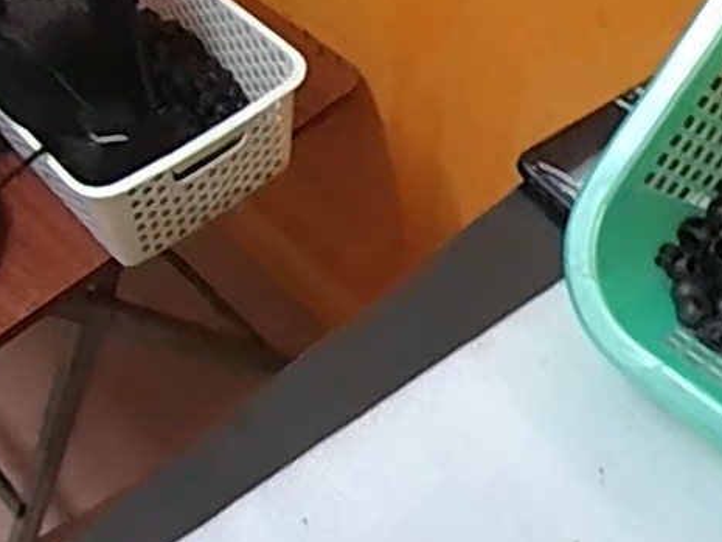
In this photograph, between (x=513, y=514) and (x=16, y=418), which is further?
(x=16, y=418)

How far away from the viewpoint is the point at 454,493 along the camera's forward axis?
1.407 ft

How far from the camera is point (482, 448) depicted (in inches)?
17.37

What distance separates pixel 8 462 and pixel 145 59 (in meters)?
0.582

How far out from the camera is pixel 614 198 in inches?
16.65

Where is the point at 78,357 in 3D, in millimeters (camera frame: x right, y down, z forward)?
(-313, 96, 1051)

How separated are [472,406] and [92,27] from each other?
541 millimetres

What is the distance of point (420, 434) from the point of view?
445 millimetres

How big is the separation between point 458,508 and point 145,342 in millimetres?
721

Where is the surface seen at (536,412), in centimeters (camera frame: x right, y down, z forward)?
(8.2, 6.6, 45.2)

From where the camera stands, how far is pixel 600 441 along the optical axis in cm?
44.0

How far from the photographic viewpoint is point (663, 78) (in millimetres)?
408

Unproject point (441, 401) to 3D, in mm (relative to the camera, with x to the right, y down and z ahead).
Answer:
(38, 62, 454)

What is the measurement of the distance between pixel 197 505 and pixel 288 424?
54 millimetres

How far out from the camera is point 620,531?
16.34 inches

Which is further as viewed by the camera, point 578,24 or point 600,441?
point 578,24

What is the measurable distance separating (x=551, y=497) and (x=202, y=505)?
6.08 inches

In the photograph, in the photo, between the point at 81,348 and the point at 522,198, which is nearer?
the point at 522,198

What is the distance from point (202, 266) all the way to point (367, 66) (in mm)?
286

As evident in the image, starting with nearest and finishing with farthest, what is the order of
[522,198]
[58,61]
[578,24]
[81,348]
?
[522,198] → [58,61] → [578,24] → [81,348]

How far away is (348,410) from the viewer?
17.71 inches

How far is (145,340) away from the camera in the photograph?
3.561ft

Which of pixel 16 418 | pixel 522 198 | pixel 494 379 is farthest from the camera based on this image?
pixel 16 418
